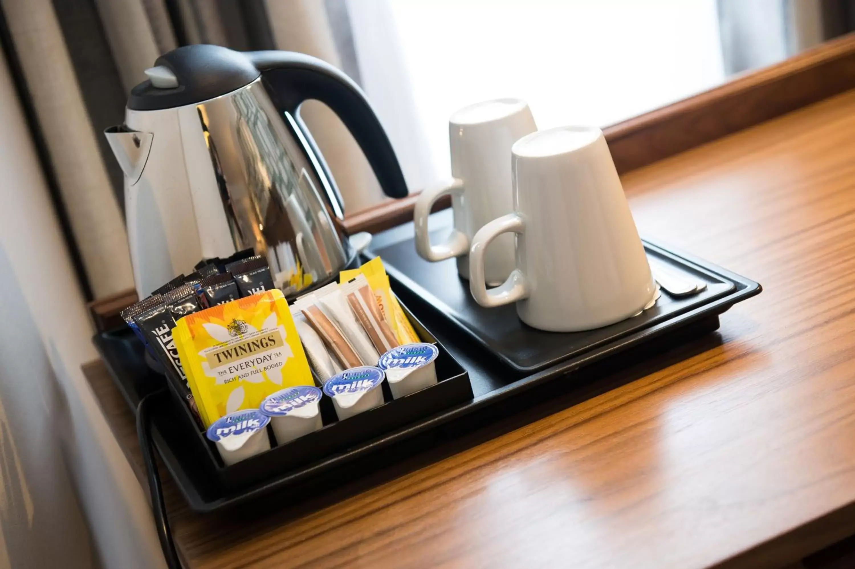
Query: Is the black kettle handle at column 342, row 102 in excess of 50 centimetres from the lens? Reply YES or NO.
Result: YES
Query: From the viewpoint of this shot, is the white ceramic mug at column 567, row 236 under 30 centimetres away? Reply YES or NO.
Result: NO
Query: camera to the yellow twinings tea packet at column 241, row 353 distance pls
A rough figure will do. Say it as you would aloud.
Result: Sixty-five centimetres
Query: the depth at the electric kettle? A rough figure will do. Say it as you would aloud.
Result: Seventy-five centimetres
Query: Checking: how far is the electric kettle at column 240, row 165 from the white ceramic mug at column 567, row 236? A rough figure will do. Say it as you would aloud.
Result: Twenty-two centimetres
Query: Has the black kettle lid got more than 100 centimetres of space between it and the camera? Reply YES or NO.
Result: NO
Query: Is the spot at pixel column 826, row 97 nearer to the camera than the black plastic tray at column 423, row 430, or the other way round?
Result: The black plastic tray at column 423, row 430
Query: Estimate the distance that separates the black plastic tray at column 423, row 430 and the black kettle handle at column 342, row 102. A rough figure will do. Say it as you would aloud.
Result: Twenty-eight centimetres
